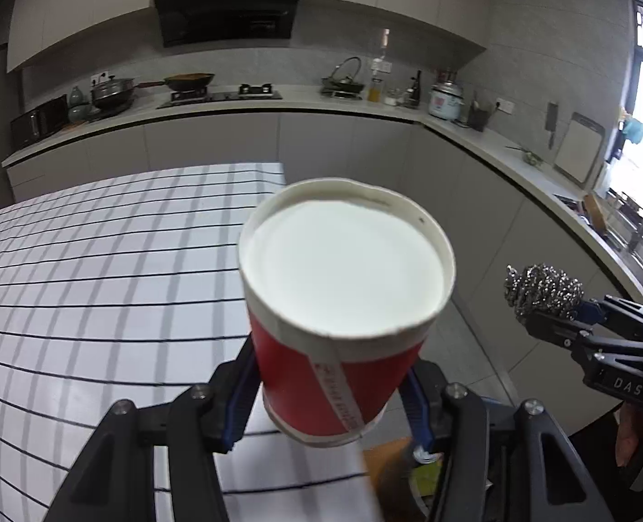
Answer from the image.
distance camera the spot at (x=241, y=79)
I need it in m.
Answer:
1.592 metres
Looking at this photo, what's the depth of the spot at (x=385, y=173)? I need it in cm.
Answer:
175.1 centimetres
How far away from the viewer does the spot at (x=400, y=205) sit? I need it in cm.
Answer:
8.2 centimetres
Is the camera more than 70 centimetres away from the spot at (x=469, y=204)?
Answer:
Yes
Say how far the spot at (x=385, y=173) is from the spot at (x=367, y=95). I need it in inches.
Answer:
23.7 inches
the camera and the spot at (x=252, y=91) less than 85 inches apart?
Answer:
Yes
